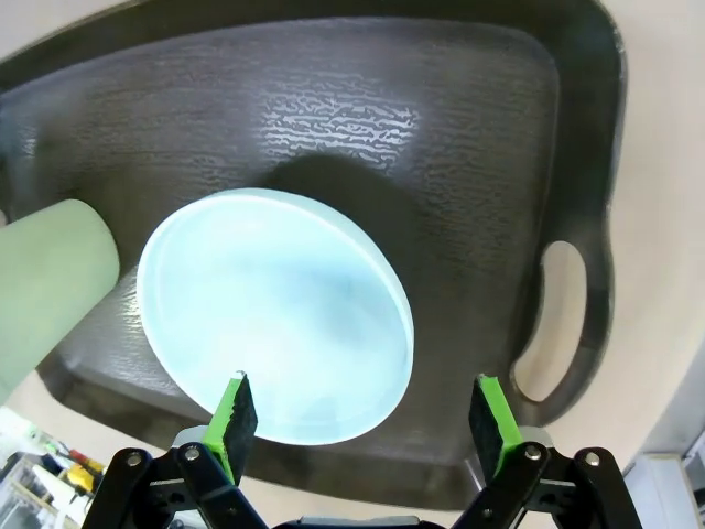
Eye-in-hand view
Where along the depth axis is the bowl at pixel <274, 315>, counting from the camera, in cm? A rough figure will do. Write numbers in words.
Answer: Sixteen centimetres.
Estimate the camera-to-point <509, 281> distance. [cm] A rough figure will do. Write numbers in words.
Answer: Seventeen centimetres.
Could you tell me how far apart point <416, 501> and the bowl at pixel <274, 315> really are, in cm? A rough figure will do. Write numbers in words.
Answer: Seventeen centimetres.
